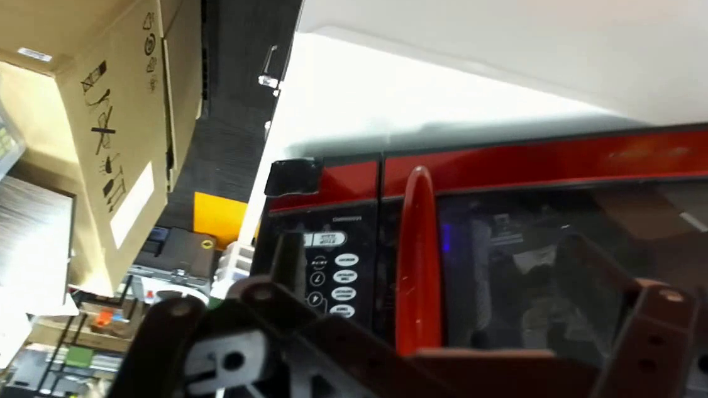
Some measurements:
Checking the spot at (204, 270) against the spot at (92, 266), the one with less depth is the spot at (92, 266).
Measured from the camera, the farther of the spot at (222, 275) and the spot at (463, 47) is the spot at (222, 275).
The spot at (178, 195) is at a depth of 2.5 m.
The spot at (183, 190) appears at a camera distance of 2.4 m.
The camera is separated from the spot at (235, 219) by 2.7 m.
